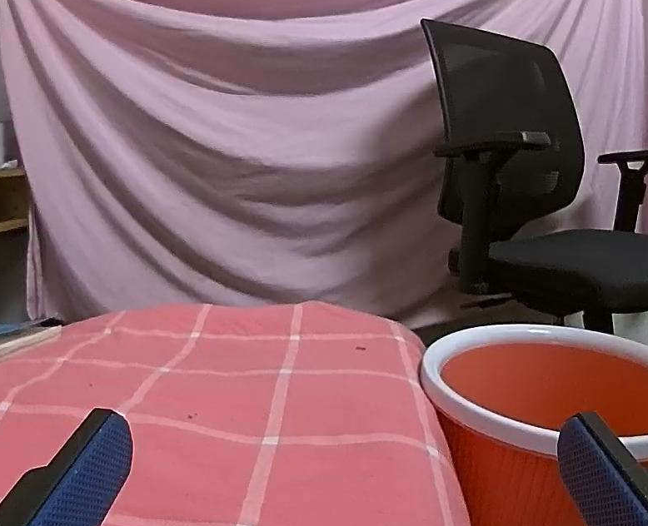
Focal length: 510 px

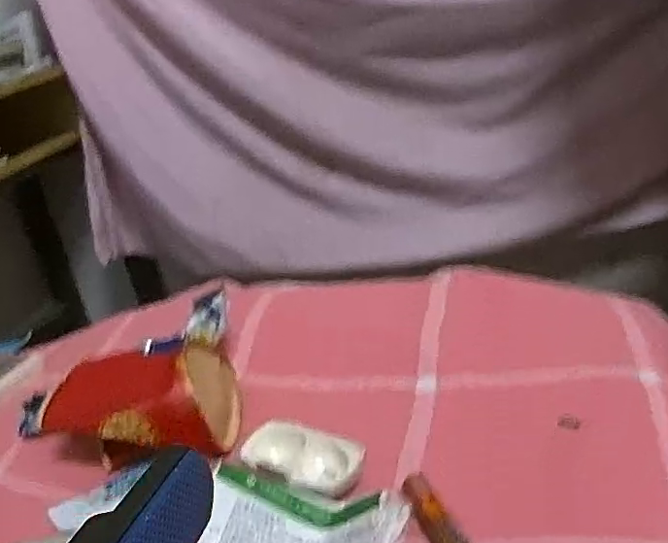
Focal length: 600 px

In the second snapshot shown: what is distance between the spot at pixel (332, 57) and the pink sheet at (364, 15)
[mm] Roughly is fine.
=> Roughly 90 millimeters.
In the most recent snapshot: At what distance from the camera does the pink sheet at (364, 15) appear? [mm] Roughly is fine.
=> Looks like 899 millimeters.
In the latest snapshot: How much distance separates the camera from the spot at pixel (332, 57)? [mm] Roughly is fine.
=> The depth is 948 millimeters.
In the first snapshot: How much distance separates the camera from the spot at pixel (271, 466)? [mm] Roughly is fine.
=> 273 millimeters.
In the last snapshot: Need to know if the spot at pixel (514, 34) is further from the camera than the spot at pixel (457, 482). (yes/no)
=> yes
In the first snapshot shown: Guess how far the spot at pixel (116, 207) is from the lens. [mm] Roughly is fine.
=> Depth: 1219 millimeters.
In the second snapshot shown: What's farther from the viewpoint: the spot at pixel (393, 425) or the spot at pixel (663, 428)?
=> I'd go with the spot at pixel (393, 425).
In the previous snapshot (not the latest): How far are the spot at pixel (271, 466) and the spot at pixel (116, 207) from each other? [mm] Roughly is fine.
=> It comes to 1099 millimeters.
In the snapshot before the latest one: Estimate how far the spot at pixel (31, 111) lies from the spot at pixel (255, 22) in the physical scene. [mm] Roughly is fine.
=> 631 millimeters
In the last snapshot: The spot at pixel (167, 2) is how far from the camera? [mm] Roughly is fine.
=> Maybe 965 millimeters.
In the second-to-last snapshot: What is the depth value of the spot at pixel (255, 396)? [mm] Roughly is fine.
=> I'd say 360 millimeters.
